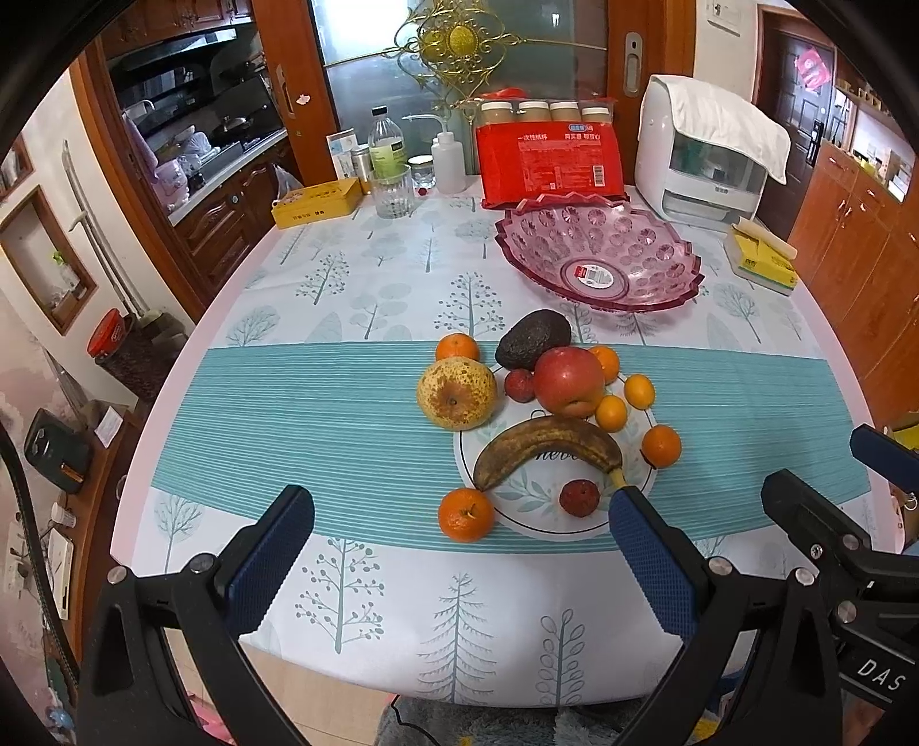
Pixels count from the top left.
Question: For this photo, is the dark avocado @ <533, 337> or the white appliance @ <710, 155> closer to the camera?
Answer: The dark avocado.

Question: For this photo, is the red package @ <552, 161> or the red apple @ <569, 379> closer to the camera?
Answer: The red apple.

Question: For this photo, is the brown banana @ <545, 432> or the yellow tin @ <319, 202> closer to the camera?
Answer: The brown banana.

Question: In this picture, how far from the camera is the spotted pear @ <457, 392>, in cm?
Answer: 29.9 cm.

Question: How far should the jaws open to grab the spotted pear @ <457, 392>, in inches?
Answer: 2.8 in.

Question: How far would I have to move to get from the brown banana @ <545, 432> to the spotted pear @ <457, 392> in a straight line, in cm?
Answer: 8.3 cm.

